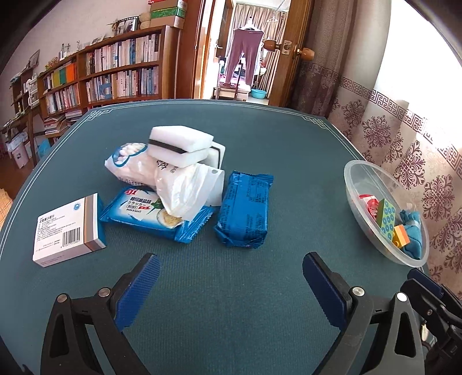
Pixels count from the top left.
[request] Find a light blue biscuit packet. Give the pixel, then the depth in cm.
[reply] 150,213, 15.3 cm
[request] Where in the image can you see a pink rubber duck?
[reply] I can't find the pink rubber duck in this picture.
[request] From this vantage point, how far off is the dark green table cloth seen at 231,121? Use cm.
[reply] 35.1 cm
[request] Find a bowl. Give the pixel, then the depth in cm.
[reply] 352,185, 21.0 cm
